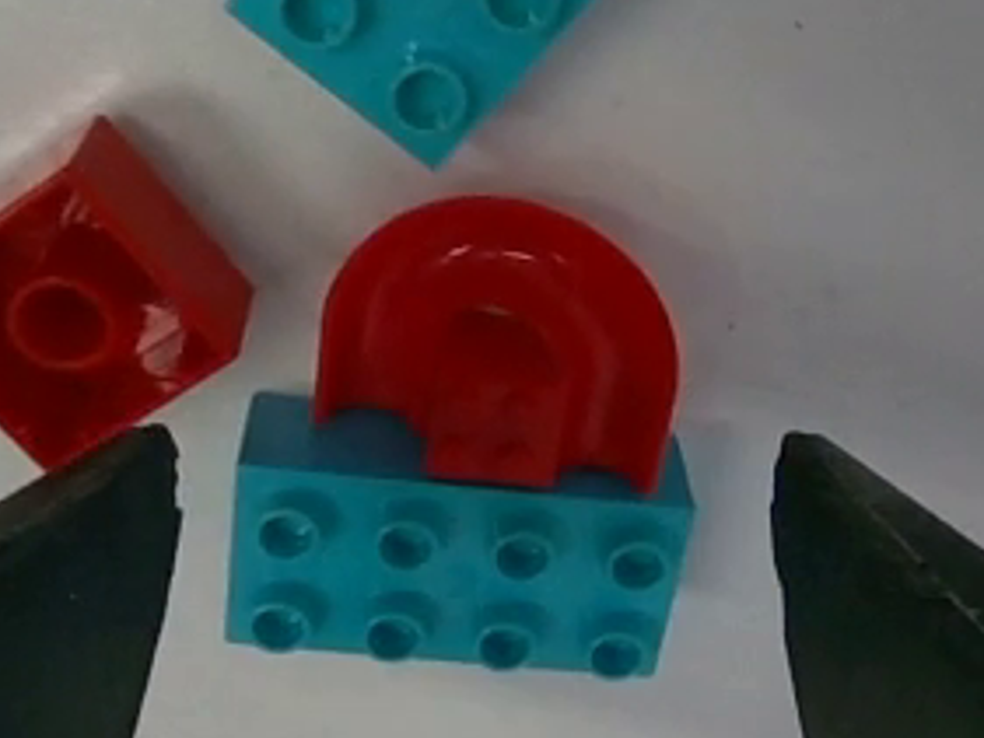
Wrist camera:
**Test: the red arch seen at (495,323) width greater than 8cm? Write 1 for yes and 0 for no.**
0

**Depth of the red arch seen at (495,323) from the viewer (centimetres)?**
The red arch seen at (495,323) sits about 18.4cm away.

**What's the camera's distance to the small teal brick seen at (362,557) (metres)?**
It's about 0.192m away.

